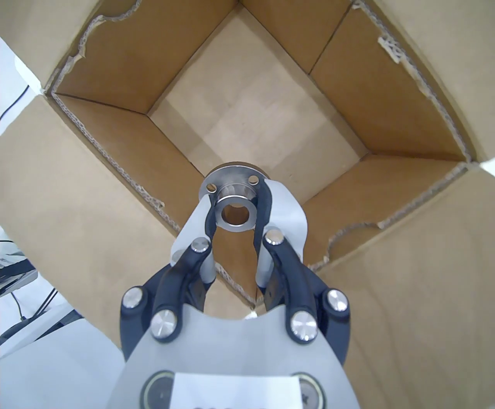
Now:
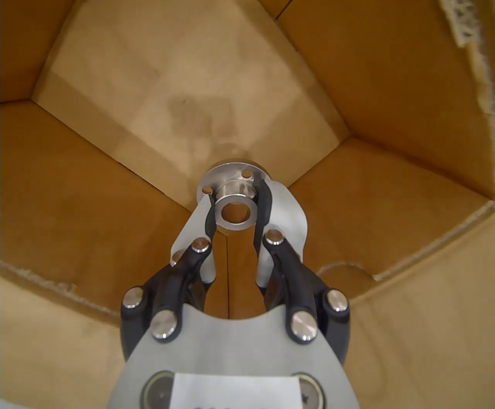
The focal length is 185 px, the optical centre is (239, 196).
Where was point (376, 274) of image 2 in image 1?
[380, 222]
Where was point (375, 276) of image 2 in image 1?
[379, 224]
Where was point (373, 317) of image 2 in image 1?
[381, 259]
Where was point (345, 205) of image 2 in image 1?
[359, 194]
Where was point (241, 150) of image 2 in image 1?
[279, 159]
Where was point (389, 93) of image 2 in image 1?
[380, 106]
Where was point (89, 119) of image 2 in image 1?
[180, 131]
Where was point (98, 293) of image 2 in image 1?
[174, 217]
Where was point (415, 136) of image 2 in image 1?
[404, 133]
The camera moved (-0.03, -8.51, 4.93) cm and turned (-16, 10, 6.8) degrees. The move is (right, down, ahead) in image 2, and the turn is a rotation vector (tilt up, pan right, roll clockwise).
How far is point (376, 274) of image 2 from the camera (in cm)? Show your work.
Same point in image 1: (380, 222)
Lens distortion: too large to triangulate
Estimated depth: about 11.7 cm
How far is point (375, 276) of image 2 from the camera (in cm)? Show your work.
Same point in image 1: (379, 224)
Lens distortion: too large to triangulate
Estimated depth: about 11.7 cm
